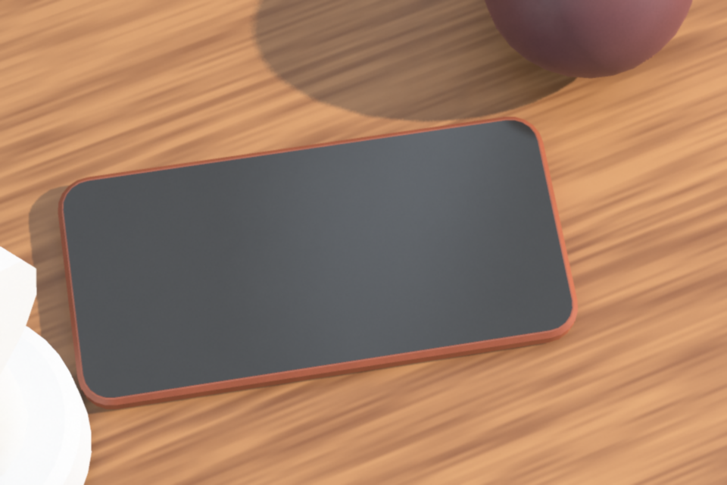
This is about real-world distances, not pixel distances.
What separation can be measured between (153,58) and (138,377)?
11.4 centimetres

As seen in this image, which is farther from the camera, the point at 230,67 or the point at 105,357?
the point at 230,67

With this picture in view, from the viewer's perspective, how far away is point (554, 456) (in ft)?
1.894

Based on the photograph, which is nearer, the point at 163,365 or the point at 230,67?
the point at 163,365

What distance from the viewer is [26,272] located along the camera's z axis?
428mm

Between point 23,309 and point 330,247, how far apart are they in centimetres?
16.6

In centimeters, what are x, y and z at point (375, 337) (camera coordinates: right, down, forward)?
(0.4, 3.0, 58.0)

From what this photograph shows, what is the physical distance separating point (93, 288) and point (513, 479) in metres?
0.145

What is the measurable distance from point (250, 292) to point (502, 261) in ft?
0.267

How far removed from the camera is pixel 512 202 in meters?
0.597

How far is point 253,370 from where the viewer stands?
0.576 m

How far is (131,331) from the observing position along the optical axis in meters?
0.579

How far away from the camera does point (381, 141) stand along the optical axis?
60.3cm

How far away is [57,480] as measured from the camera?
1.765 feet

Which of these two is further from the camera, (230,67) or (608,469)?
(230,67)

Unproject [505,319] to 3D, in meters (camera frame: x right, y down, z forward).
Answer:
(0.045, 0.024, 0.583)

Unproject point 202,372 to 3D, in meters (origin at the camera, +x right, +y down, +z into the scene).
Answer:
(-0.050, 0.041, 0.575)

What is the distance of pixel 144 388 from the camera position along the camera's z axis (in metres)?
0.573

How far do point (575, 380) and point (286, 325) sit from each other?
0.306 ft

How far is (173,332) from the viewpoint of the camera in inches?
22.81

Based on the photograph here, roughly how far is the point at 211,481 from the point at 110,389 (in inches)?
1.68
